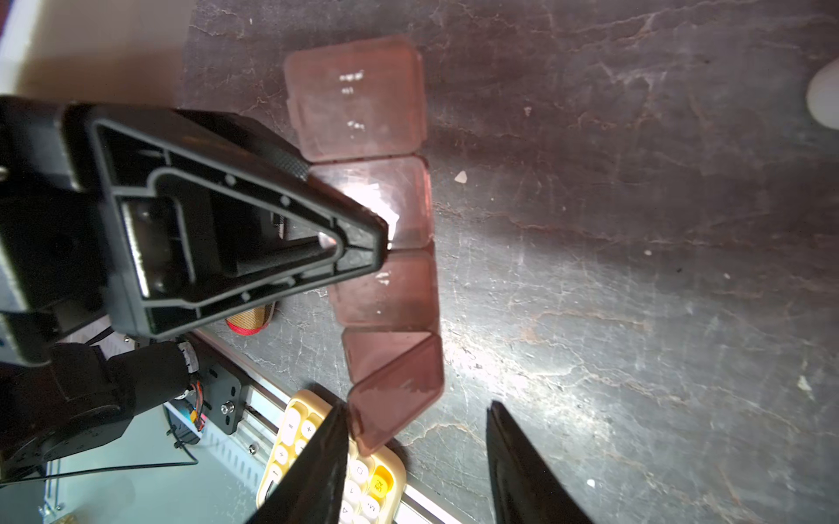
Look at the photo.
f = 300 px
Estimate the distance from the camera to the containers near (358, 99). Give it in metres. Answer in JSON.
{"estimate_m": 0.086}

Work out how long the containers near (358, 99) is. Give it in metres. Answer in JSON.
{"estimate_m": 0.041}

